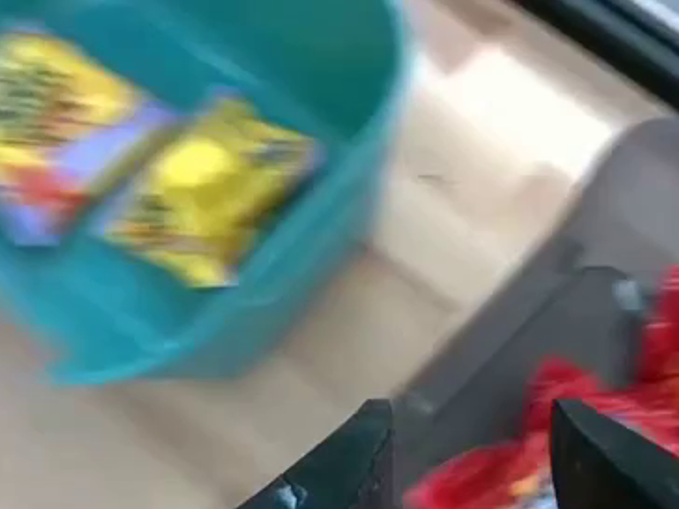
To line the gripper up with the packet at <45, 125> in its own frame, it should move 16.3 cm to the left and 4.7 cm up.
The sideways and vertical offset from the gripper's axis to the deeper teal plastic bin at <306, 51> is 5.7 cm to the left and 7.4 cm up.
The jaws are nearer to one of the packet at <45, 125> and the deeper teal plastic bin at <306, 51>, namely the deeper teal plastic bin.
